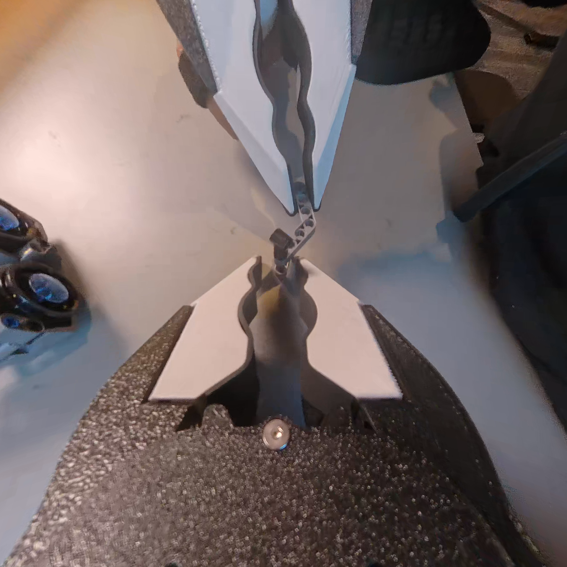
| pixel (443, 169)–pixel (496, 162) distance (m) | 0.03 |
| pixel (297, 514) z distance from camera (m) | 0.04 |
| pixel (496, 162) depth value (m) | 0.18 |
